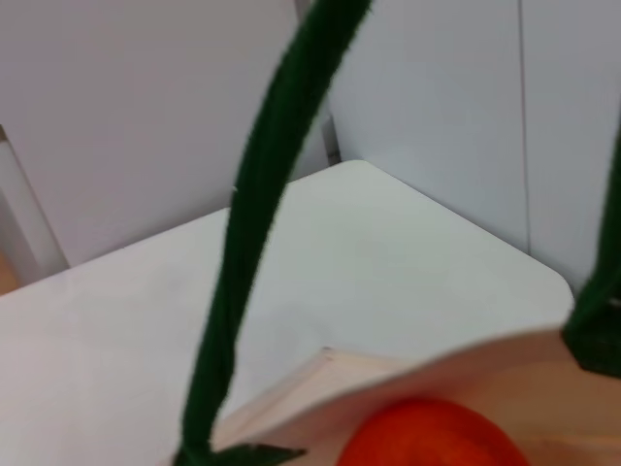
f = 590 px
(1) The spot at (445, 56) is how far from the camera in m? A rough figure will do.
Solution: 0.54 m
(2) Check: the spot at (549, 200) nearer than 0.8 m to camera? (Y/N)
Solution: Y
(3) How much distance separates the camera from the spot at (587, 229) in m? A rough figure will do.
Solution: 0.46 m
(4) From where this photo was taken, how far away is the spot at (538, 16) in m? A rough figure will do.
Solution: 0.42 m
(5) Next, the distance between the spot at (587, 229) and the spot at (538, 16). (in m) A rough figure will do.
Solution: 0.16 m
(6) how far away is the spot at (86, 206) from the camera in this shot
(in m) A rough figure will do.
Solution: 0.70 m
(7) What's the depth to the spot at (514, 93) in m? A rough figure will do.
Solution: 0.48 m
